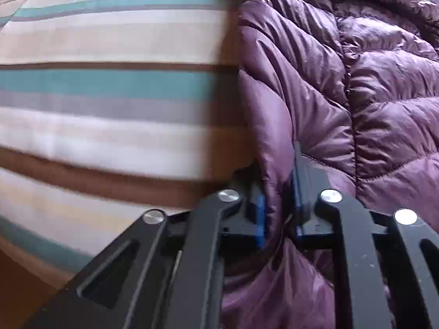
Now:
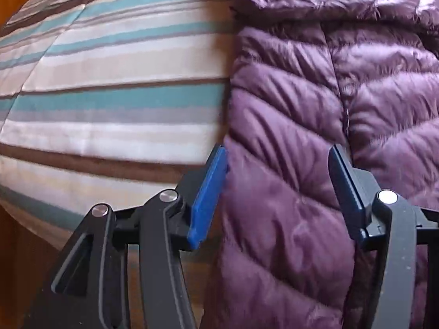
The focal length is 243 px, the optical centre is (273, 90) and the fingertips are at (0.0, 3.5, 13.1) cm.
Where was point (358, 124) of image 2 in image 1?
[359, 86]
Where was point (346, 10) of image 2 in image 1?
out of view
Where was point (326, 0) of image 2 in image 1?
out of view
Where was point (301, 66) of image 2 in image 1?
[309, 23]
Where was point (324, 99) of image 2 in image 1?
[329, 57]
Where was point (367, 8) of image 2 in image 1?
out of view
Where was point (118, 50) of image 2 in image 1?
[99, 18]
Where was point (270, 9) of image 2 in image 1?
out of view
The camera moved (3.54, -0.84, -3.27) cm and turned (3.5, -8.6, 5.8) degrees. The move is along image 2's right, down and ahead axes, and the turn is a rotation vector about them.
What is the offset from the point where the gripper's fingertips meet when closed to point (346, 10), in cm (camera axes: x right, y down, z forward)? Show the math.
In image 1: out of view, so can't triangulate
Depth by eye ≈ 23.1 cm
Right of the camera ≈ 7.4 cm
Down from the camera ≈ -8.1 cm
Offset = (right, down, depth) - fingertips = (7.4, -8.1, 23.1) - (0.0, 3.5, 13.1) = (7.4, -11.6, 10.0) cm
Is that point where the fingertips would close? no
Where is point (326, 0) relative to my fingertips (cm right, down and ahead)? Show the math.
In image 1: out of view, so can't triangulate
Depth by eye ≈ 23.5 cm
Right of the camera ≈ 5.4 cm
Down from the camera ≈ -9.3 cm
Offset = (right, down, depth) - fingertips = (5.4, -9.3, 23.5) - (0.0, 3.5, 13.1) = (5.4, -12.8, 10.4) cm
Is that point where the fingertips would close? no
